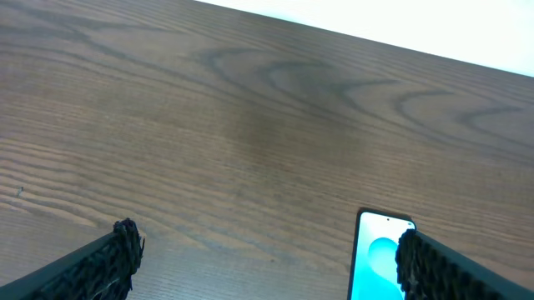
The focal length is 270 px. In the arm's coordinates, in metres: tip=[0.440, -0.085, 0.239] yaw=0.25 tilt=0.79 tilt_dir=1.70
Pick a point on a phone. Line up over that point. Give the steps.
Phone: pixel (380, 225)
Where the gripper would land: (244, 242)
Gap right in the image ~ 0.171 m
Gap up in the image ~ 0.020 m
Image right, in the arm's axes = (cos(yaw), sin(yaw)) = (cos(0.25), sin(0.25)) = (0.969, 0.247)
Image up, in the arm's axes = (-sin(yaw), cos(yaw)) = (-0.247, 0.969)
Move = gap right * image right + gap up * image up = 0.171 * (0.969, 0.247) + 0.020 * (-0.247, 0.969) = (0.161, 0.062) m
Target = tip + move = (0.440, -0.085) + (0.161, 0.062) = (0.601, -0.023) m
Distance to move = sqrt(0.161**2 + 0.062**2) = 0.173 m
Lined up before the move (within 0.02 m)? 0.173 >= 0.02, so no
